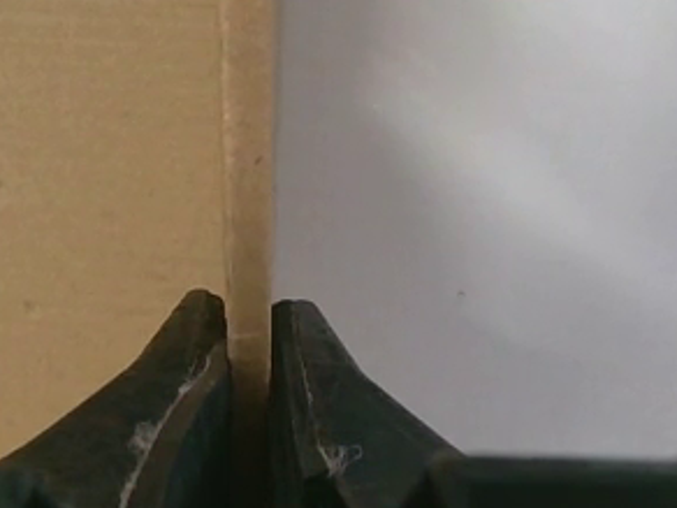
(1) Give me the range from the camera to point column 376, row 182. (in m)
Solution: 0.151
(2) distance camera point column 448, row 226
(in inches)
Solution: 5.9
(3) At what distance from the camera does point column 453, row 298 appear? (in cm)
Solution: 15.5
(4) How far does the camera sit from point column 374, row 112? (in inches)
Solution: 5.8
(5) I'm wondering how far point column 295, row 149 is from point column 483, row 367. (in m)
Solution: 0.049
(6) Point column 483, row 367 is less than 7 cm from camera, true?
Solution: nope
